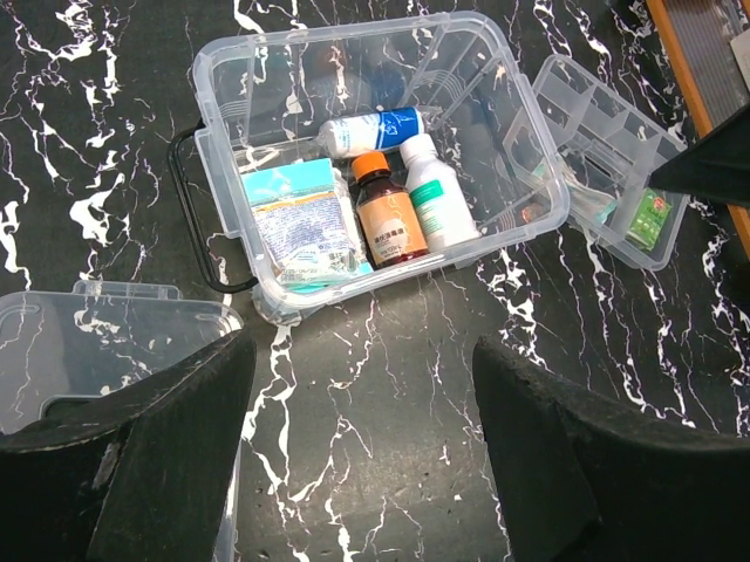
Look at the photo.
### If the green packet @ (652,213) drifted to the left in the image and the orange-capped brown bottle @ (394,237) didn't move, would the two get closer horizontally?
Yes.

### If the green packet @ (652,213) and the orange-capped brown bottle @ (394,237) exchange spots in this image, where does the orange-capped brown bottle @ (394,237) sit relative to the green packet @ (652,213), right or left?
Right.

